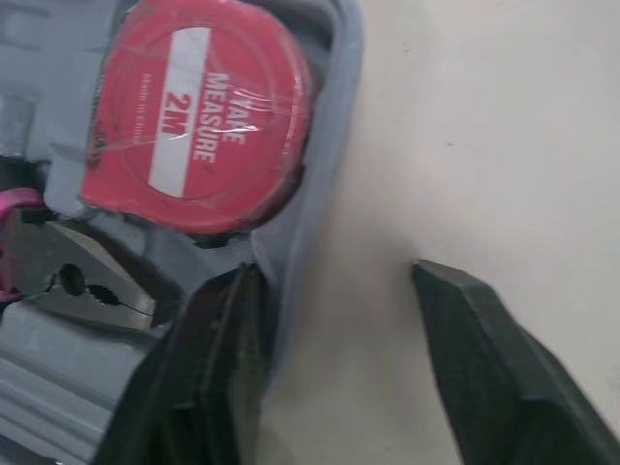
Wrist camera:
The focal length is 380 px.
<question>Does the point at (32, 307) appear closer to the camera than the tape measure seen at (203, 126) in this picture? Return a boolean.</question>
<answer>false</answer>
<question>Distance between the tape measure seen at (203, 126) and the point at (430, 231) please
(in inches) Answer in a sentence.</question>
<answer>Measured in 3D, the distance from the tape measure seen at (203, 126) to the point at (430, 231) is 2.3 inches.</answer>
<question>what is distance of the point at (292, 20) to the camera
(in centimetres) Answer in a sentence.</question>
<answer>Along the camera's viewing axis, the point at (292, 20) is 9.2 centimetres out.</answer>
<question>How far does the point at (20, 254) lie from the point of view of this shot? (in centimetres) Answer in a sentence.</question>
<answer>The camera sees the point at (20, 254) at a depth of 10.7 centimetres.</answer>
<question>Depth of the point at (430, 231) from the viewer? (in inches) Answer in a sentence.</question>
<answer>The distance between the lens and the point at (430, 231) is 3.7 inches.</answer>
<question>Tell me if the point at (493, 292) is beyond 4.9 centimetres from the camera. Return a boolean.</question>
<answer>true</answer>
